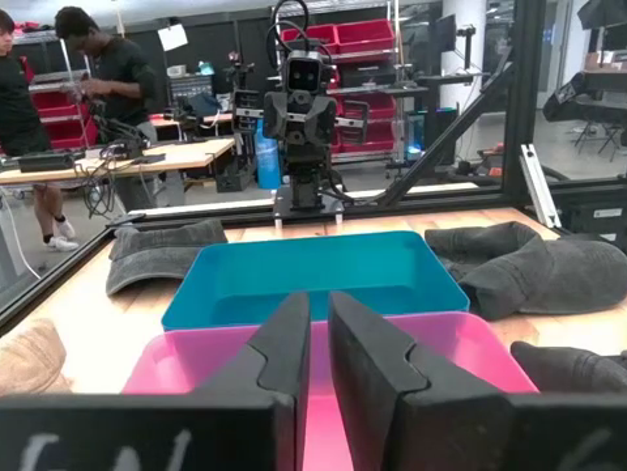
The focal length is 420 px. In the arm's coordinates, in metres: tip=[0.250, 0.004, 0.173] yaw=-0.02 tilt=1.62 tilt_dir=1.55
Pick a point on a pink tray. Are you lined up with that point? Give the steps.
Pink tray: pixel (187, 353)
Spot straight below the gripper: below the image
Gap right in the image ≈ -0.099 m
Gap up in the image ≈ 0.205 m
Image right, in the arm's axes = (cos(yaw), sin(yaw)) = (cos(-0.02), sin(-0.02)) = (1.000, -0.020)
Image up, in the arm's axes = (-sin(yaw), cos(yaw)) = (0.020, 1.000)
Move = gap right × image right + gap up × image up = -0.099 × (1.000, -0.020) + 0.205 × (0.020, 1.000) = (-0.095, 0.207) m
Target = tip + move = (0.250, 0.004) + (-0.095, 0.207) = (0.155, 0.211) m
Distance to move = √((-0.095)² + 0.207²) = 0.228 m
Lined up (within 0.02 m)? 0.228 ≥ 0.02, so no
